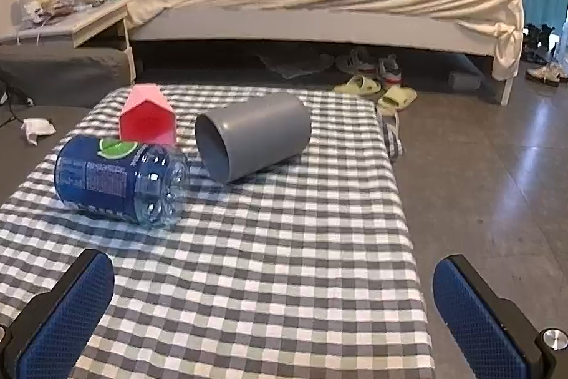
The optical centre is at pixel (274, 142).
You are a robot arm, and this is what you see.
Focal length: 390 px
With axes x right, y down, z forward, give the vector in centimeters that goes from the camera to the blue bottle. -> (-11.1, 2.9, 28.3)
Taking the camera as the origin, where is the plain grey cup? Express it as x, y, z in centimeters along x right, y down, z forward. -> (-3.2, -0.4, 34.4)
